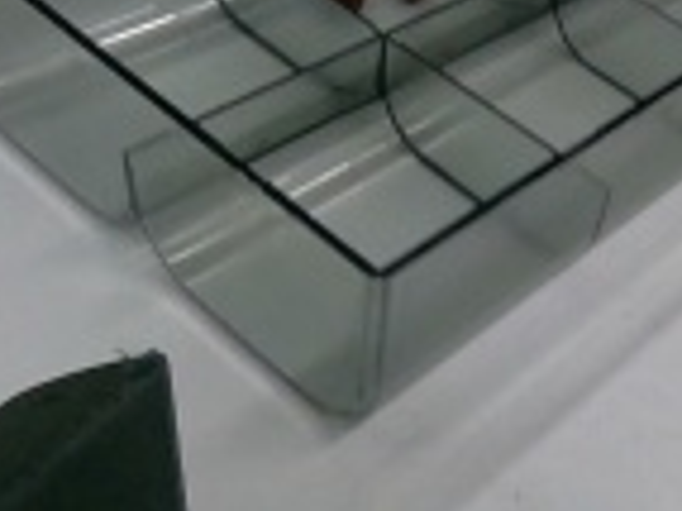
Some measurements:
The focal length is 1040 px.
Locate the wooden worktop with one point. I can't tell, because I don't see any wooden worktop.
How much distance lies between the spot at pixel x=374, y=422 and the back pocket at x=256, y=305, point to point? I can't answer that: there isn't a back pocket in the photo.
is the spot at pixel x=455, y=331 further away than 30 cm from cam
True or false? false
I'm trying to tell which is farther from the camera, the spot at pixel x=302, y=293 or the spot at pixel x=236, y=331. the spot at pixel x=236, y=331
